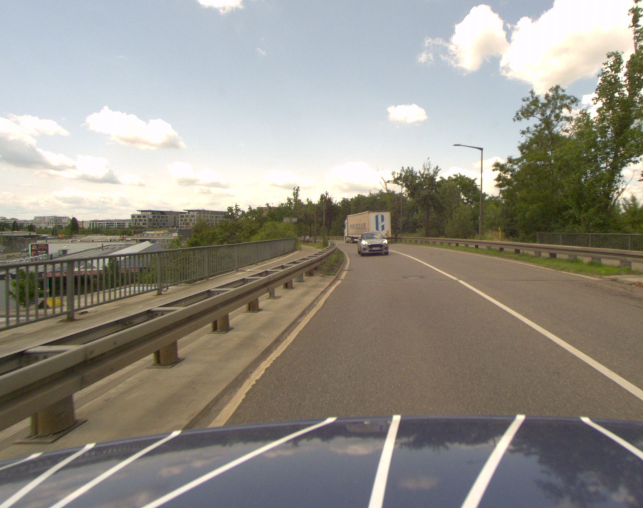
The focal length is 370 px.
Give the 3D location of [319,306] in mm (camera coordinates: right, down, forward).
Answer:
(33, 1167, 8500)

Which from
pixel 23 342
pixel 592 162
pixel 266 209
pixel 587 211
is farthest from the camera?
pixel 266 209

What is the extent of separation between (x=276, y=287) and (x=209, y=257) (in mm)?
4756

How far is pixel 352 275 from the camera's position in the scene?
46.4 ft

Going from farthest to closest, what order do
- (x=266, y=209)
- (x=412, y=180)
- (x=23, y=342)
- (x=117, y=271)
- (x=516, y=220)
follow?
(x=266, y=209) → (x=412, y=180) → (x=516, y=220) → (x=117, y=271) → (x=23, y=342)

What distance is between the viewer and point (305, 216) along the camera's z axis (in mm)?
58326

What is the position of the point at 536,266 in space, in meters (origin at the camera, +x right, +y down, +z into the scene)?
(8.18, 0.53, 12.69)

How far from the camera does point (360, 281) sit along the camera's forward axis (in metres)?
12.4

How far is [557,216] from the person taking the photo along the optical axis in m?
19.1

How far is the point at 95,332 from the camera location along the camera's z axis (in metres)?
6.73

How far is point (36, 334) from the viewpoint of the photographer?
6.82 m

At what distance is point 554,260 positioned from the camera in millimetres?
12673

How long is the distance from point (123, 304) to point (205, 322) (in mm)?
4206

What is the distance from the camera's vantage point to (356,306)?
8.37 metres

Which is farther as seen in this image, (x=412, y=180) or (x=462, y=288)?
(x=412, y=180)

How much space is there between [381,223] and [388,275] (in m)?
29.3

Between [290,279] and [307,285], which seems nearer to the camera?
[290,279]

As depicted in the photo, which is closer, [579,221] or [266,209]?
[579,221]

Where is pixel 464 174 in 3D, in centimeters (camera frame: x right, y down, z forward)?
(2639, -1454, 6316)

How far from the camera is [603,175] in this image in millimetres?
12818

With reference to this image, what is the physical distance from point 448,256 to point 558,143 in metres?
8.80

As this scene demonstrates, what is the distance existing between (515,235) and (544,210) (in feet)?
15.3

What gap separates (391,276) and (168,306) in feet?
24.2
